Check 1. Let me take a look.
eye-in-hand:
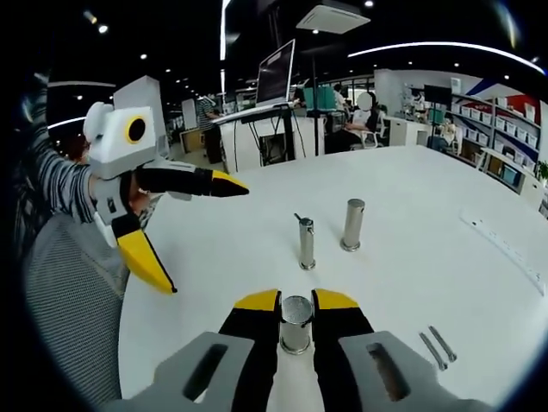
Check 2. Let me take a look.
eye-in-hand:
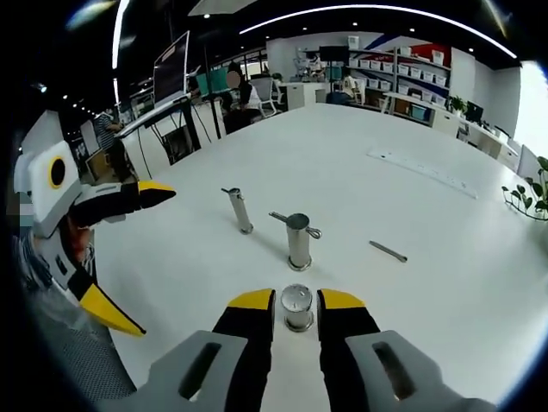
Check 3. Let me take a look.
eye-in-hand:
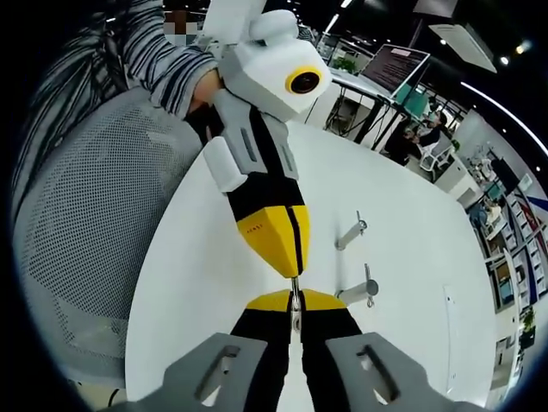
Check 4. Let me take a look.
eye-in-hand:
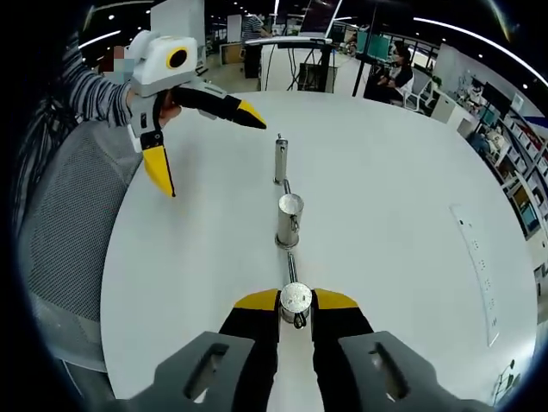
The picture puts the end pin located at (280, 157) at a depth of 20 cm.
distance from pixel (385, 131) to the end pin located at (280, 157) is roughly 32 cm
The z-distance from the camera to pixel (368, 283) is 16 cm.
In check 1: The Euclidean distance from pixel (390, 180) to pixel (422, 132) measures 364 cm.
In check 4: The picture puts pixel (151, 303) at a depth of 14 cm.
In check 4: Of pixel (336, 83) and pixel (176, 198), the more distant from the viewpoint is pixel (336, 83).
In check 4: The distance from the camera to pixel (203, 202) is 22 cm.
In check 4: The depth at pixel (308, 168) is 26 cm.
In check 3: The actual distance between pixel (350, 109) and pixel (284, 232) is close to 266 cm.
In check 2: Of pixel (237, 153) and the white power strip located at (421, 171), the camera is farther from pixel (237, 153).
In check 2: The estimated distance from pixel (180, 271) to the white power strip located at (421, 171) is 48 cm.
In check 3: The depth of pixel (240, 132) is 11 cm.
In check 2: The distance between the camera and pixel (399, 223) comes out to 21 cm.
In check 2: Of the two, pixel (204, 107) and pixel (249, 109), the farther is pixel (249, 109).
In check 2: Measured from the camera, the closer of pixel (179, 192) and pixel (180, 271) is pixel (180, 271).
